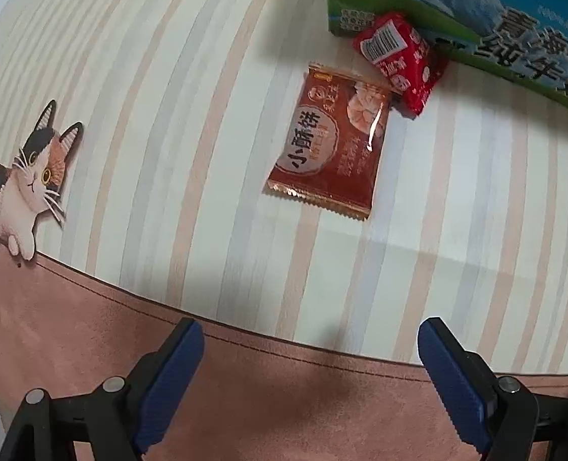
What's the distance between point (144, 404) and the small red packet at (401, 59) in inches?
8.9 inches
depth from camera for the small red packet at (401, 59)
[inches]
6.9 inches
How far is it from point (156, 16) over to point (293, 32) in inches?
5.7 inches
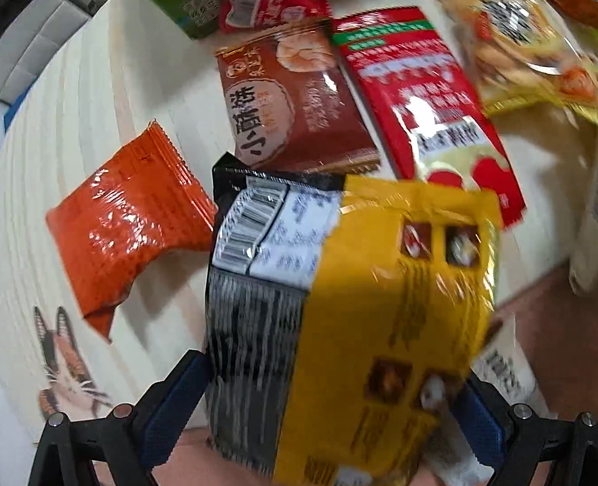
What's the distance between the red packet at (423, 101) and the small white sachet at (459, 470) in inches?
8.2 inches
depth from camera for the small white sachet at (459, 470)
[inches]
3.9 inches
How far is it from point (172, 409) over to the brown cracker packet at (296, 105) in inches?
5.8 inches
